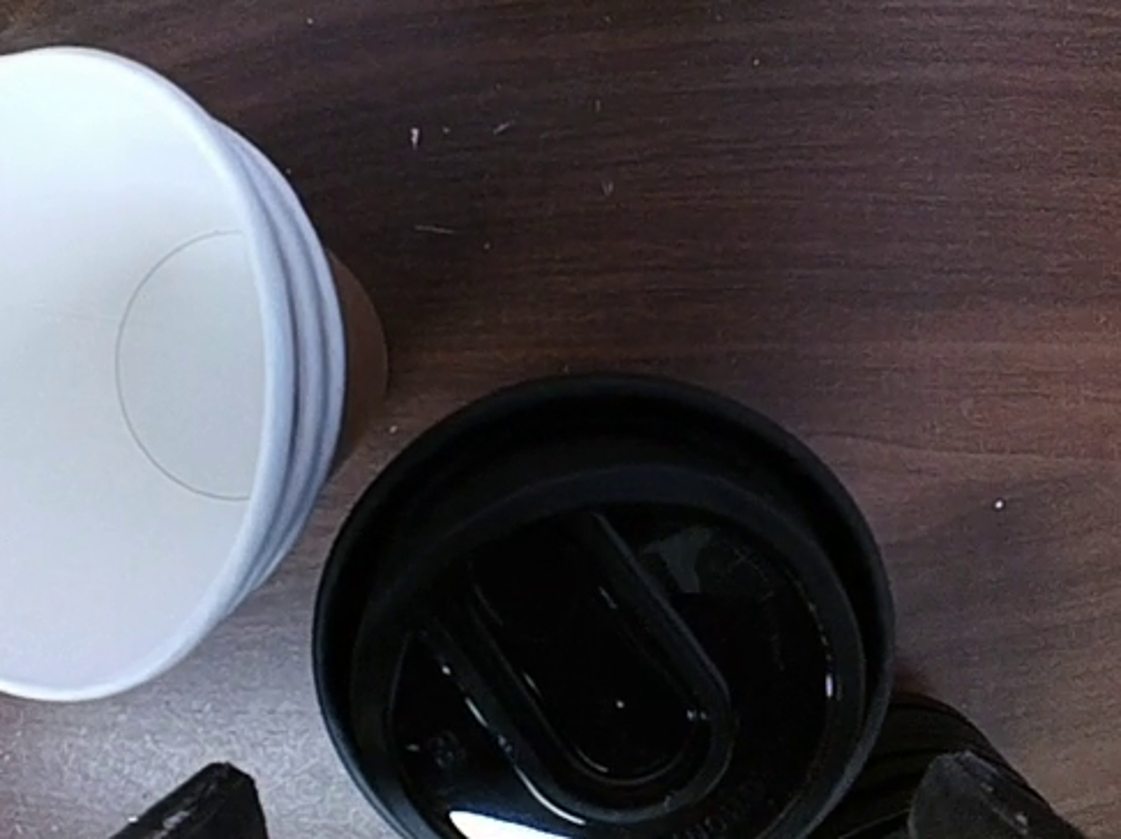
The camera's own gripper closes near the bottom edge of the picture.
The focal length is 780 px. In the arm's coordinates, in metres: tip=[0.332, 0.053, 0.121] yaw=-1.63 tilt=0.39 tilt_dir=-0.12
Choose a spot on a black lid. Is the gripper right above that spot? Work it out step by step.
Black lid: pixel (605, 602)
Spot straight below the gripper: (589, 799)
Offset right in the image: about 0.002 m
Offset up in the image: about 0.029 m
Image right, in the arm's axes = (cos(yaw), sin(yaw)) = (cos(-1.63), sin(-1.63)) = (-0.059, -0.998)
Image up, in the arm's axes = (-sin(yaw), cos(yaw)) = (0.998, -0.059)
Move = offset right * image right + offset up * image up = 0.002 * (-0.059, -0.998) + 0.029 * (0.998, -0.059) = (0.029, -0.004) m
New position = tip + move = (0.332, 0.053) + (0.029, -0.004) = (0.361, 0.049) m
Distance to move = sqrt(0.029^2 + (-0.004)^2) = 0.029 m
Lined up (within 0.02 m)? 0.029 >= 0.02, so no
